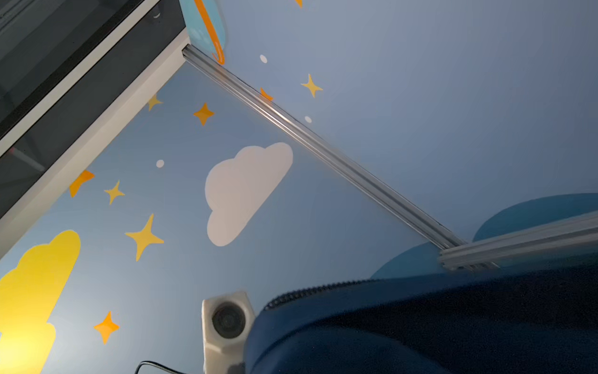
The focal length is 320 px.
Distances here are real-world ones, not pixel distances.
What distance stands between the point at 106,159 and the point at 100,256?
0.819ft

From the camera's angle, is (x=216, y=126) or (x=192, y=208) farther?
(x=216, y=126)

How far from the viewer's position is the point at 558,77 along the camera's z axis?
439mm

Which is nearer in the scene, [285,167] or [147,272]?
[147,272]

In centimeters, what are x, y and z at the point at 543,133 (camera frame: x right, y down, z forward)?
(32.5, -6.7, 50.5)

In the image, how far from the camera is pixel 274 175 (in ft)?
2.779

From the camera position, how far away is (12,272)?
2.201 feet

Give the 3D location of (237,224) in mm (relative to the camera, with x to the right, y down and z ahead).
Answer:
(-160, 88, 792)

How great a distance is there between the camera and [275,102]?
0.865 m

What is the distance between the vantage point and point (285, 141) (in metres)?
0.881

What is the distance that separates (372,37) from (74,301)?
81.6cm

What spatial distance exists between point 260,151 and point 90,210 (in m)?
0.471

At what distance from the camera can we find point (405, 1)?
1.526 feet

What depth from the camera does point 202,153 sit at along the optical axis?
32.98 inches

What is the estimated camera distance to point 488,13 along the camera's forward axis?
42.4 centimetres

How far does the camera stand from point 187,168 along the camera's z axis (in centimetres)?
81.9

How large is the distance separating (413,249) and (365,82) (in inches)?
16.39

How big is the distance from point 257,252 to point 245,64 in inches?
17.55

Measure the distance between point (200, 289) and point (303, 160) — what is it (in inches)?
16.09

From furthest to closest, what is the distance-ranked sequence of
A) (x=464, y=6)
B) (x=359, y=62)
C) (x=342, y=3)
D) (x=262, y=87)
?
(x=262, y=87), (x=359, y=62), (x=342, y=3), (x=464, y=6)

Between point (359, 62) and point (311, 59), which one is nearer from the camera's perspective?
point (359, 62)

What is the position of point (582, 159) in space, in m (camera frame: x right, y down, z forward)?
(0.369, -0.033, 0.501)

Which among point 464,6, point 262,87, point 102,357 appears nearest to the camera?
point 464,6
